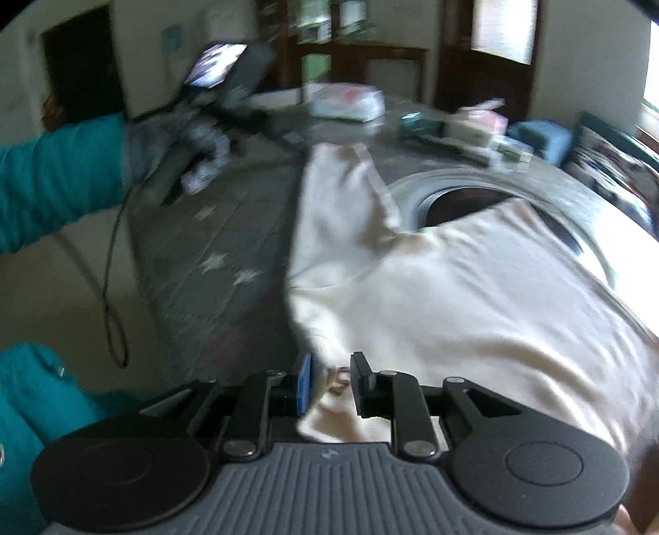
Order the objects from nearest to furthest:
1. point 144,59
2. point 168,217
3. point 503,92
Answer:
1. point 168,217
2. point 503,92
3. point 144,59

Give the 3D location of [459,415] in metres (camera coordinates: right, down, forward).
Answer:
(0.033, 0.033, 0.068)

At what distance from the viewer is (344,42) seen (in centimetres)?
188.2

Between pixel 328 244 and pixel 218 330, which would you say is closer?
pixel 218 330

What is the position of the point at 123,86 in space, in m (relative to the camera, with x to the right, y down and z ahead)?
(-2.586, -2.496, 2.549)

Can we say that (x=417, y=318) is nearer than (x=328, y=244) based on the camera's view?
Yes

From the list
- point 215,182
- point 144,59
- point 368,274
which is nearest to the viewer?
point 368,274

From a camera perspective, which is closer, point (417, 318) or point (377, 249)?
point (417, 318)

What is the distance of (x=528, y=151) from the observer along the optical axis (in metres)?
0.446

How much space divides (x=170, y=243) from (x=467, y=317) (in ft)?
0.972

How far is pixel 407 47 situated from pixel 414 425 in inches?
101.27

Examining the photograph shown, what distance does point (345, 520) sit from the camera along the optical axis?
3.6 centimetres

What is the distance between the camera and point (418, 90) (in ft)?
7.059

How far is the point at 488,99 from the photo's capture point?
1.840 meters

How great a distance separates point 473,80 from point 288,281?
2.616 m

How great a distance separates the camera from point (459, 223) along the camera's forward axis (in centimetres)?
30.0

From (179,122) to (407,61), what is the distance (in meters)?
2.607

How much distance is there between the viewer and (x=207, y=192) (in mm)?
363

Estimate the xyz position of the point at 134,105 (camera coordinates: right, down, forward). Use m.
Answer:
(-2.518, -2.324, 2.840)

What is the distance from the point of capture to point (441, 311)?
0.734 ft

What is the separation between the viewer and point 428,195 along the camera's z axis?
35.2cm

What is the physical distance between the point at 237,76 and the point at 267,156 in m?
0.217

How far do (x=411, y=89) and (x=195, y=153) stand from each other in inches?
103.00
